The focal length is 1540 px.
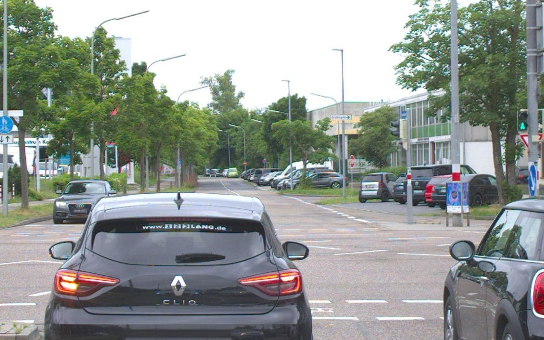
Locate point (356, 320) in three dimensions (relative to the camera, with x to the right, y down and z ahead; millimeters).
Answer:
(917, 1607, 16604)

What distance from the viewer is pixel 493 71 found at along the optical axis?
53.9 meters

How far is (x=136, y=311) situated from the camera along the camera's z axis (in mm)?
9018

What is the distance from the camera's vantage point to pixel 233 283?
9.11 metres

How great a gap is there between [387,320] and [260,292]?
755cm

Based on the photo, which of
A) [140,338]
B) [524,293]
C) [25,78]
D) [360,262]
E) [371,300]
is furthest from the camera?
[25,78]

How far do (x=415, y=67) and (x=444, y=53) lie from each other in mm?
1653

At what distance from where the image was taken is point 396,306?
59.8ft

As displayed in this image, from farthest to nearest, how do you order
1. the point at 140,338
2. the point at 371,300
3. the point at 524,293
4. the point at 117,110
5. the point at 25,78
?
the point at 117,110
the point at 25,78
the point at 371,300
the point at 524,293
the point at 140,338

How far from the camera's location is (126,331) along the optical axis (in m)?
9.02

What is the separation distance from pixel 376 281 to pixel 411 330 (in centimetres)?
593

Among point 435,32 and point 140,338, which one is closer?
point 140,338

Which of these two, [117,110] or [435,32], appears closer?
[435,32]

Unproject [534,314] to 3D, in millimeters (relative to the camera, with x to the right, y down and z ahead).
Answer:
(1630, 893, 9587)

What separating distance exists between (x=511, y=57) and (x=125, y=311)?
4614 cm

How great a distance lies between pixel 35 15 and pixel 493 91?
16.7 meters

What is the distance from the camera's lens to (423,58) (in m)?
57.6

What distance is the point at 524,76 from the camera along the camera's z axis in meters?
54.4

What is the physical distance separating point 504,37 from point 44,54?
16332 mm

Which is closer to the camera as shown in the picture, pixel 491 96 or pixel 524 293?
pixel 524 293

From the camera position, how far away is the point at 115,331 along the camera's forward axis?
9.00 m

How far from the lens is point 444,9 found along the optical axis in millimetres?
57558

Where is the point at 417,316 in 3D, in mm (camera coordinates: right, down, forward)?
(1624, 1618, 17137)
